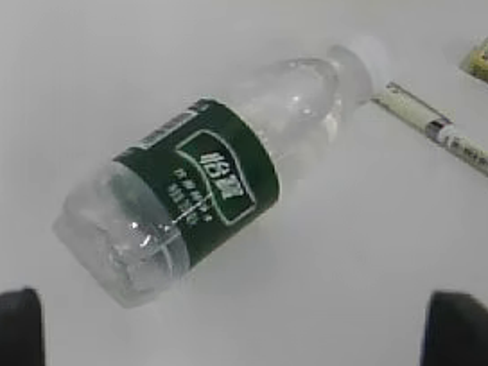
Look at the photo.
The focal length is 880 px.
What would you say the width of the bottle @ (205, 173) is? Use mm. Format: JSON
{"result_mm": 55}
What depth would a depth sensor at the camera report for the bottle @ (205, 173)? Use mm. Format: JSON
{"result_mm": 368}
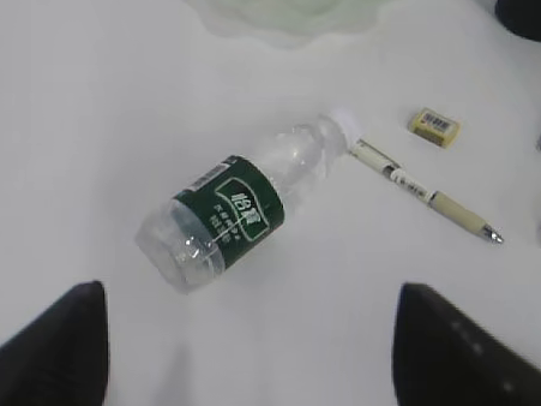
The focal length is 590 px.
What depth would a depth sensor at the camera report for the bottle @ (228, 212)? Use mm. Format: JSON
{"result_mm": 368}
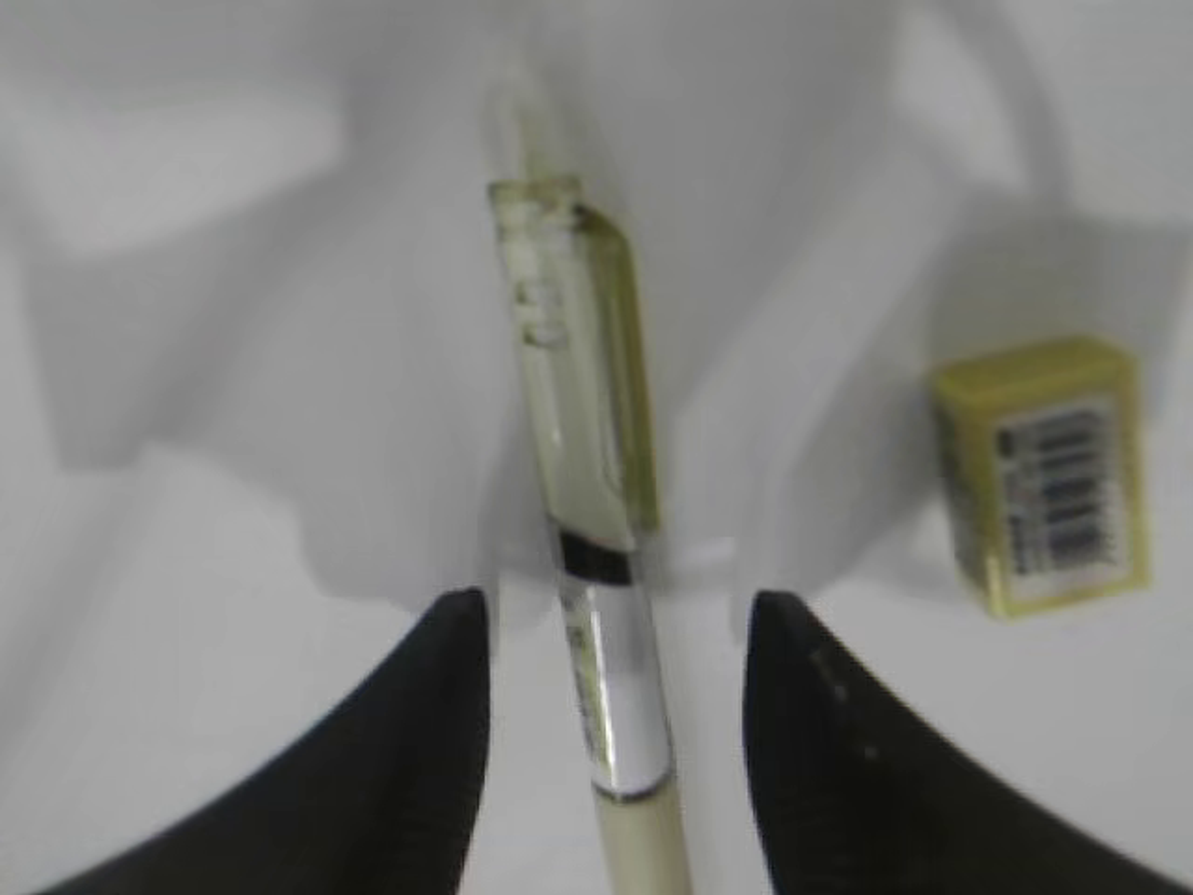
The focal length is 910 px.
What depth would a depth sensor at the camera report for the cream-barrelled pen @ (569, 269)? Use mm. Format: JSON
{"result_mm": 111}
